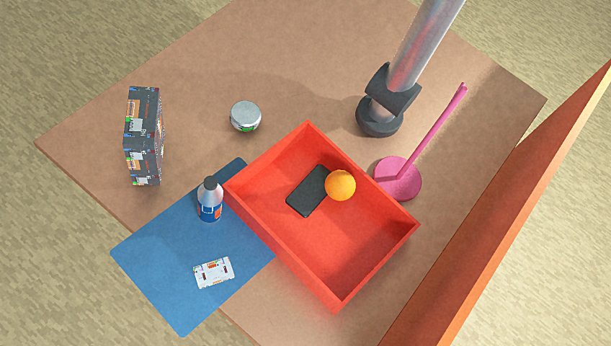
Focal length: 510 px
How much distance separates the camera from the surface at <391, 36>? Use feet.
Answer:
5.4 feet
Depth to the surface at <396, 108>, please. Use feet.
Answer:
4.3 feet
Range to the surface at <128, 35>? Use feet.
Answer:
8.4 feet
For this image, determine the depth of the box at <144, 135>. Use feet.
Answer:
3.6 feet
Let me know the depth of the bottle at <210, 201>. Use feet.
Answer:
3.7 feet
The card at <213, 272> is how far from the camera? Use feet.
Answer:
3.9 feet
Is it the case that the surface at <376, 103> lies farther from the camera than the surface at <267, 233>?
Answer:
Yes
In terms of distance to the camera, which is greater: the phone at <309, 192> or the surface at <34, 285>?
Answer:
The surface at <34, 285>
